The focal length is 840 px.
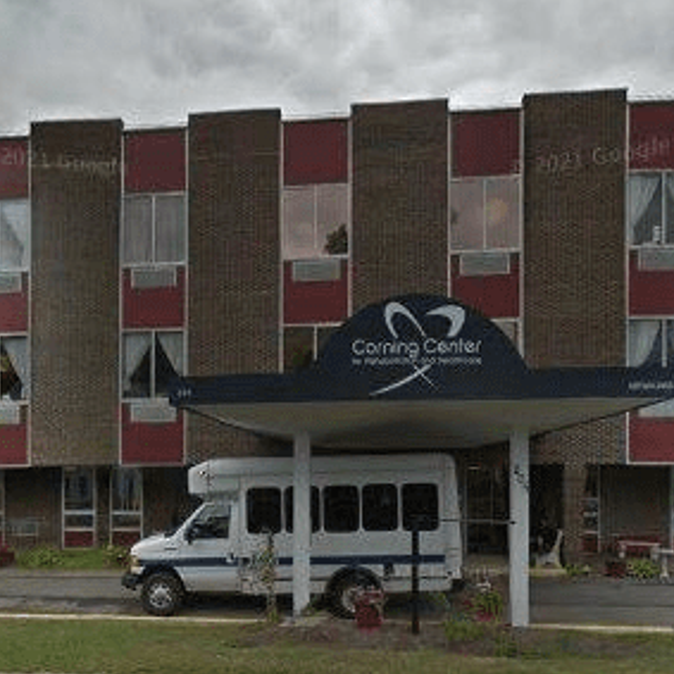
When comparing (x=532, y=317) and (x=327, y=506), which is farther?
(x=532, y=317)

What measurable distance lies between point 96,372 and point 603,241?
13.8 m

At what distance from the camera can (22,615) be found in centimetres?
1265

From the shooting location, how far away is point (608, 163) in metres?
22.6

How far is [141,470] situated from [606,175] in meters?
14.5

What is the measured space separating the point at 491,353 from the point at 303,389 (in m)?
2.52

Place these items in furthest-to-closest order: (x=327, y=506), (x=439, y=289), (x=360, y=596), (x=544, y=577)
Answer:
1. (x=439, y=289)
2. (x=544, y=577)
3. (x=327, y=506)
4. (x=360, y=596)

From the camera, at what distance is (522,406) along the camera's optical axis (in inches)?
460

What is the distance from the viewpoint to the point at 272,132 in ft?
77.3

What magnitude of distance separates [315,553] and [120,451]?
34.3 feet

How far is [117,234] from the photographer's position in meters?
23.6

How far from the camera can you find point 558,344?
72.4 ft

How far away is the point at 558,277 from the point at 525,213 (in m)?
1.87

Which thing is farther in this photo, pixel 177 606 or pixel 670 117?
pixel 670 117

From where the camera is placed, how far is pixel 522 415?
1242 cm

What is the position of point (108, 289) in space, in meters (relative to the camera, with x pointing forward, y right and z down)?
(23.36, -6.33, -1.22)

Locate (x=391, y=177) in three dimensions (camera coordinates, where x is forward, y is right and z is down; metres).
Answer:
(23.05, 1.37, -4.02)

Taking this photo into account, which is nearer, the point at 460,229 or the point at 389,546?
the point at 389,546

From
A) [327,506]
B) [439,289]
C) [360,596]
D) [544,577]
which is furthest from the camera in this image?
[439,289]

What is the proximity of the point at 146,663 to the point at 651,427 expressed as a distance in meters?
15.9

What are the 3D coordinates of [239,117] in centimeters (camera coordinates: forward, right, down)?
(2376, -269, -573)

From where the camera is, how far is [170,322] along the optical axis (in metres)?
23.2

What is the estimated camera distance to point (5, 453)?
2258cm
